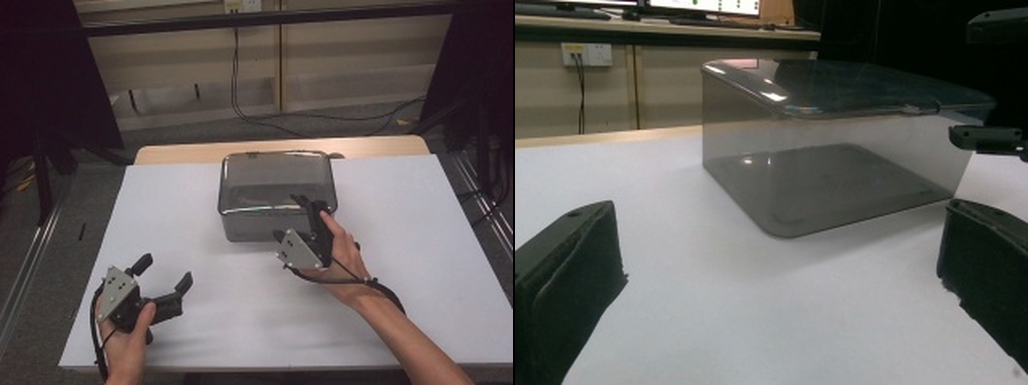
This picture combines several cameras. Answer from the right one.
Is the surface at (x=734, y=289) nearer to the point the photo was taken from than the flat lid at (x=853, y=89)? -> Yes.
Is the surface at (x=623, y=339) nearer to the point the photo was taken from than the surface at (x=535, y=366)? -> No.
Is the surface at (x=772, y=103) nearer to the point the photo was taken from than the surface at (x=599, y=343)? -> No.
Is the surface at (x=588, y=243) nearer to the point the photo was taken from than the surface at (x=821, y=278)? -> Yes.
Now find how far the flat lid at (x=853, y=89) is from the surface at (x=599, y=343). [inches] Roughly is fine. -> 10 in.
